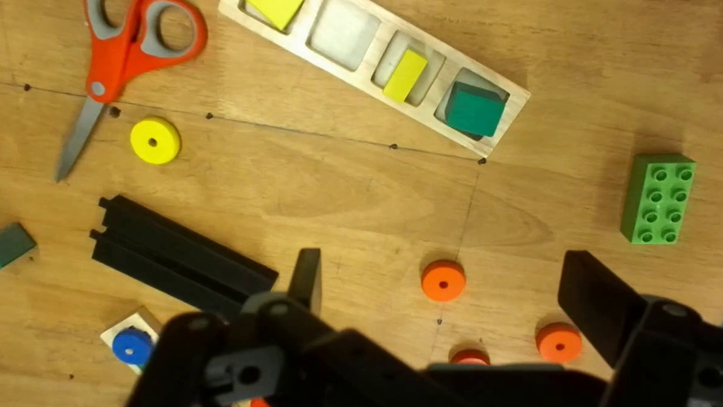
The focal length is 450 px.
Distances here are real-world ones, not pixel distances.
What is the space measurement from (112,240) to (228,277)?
0.346 ft

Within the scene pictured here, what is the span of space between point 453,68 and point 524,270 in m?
0.18

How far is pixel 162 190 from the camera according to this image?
377 mm

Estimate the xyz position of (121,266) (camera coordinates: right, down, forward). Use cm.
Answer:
(-21.2, 5.6, 39.4)

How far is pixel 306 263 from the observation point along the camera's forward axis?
0.14m

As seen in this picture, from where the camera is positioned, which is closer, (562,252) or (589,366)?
(562,252)

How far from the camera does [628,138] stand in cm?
32.5

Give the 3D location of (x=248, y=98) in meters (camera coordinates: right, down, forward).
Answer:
(-0.085, -0.079, 0.338)

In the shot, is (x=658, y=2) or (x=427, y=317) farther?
(x=427, y=317)

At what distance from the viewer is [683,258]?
1.179 ft

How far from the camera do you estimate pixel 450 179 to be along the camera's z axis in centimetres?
35.0

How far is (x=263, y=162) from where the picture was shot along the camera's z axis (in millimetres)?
359

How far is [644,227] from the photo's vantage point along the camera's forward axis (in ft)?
1.09

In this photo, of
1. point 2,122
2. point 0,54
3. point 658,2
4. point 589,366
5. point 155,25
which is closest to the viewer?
point 658,2

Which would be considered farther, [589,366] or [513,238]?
[589,366]

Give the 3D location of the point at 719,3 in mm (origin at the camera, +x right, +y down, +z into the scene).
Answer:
(227, -127, 288)

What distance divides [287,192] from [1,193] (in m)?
0.26

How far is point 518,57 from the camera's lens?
0.31m

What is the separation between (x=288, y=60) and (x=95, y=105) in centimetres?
15.4

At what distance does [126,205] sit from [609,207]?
39.0 centimetres

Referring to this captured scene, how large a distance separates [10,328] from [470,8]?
526 mm

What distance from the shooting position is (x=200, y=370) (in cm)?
9.2

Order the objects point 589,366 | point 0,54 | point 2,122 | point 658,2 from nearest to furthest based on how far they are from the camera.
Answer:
point 658,2 → point 0,54 → point 2,122 → point 589,366
